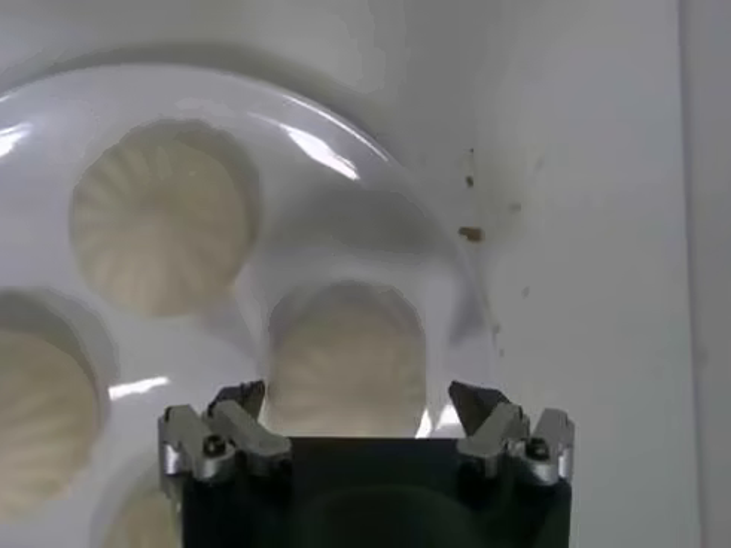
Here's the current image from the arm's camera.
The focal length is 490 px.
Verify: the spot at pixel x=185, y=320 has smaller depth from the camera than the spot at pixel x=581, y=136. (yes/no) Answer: yes
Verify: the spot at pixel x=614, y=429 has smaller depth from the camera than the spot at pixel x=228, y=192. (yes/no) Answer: no
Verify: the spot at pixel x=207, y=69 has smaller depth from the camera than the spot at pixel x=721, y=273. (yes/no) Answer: yes
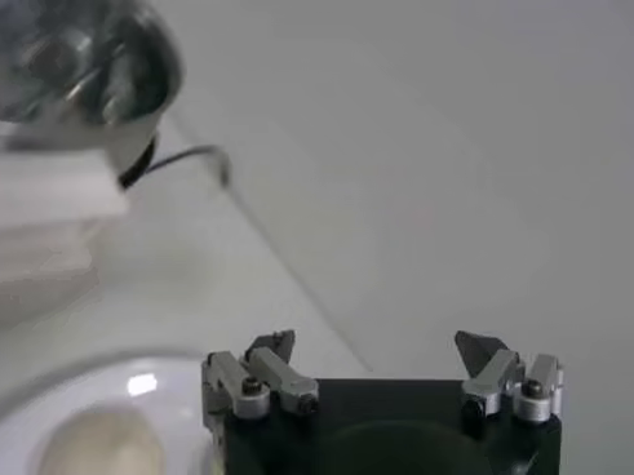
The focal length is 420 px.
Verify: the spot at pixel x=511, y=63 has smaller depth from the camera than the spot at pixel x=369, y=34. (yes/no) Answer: yes
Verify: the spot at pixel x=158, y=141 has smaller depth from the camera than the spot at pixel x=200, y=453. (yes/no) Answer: no
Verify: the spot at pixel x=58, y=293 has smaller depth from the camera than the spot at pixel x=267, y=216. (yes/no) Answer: yes
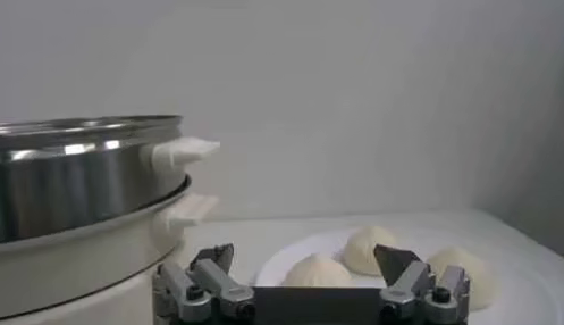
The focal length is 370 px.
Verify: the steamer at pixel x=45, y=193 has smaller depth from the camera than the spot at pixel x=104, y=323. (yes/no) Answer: yes
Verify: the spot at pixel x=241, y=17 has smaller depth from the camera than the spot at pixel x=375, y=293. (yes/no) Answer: no
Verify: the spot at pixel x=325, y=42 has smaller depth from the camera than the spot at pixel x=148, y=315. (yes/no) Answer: no
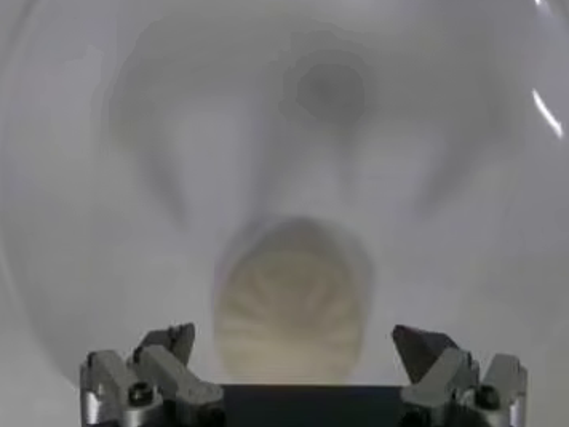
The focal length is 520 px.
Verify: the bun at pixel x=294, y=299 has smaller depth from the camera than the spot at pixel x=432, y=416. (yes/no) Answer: no
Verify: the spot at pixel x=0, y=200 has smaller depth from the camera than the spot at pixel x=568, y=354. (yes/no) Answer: yes
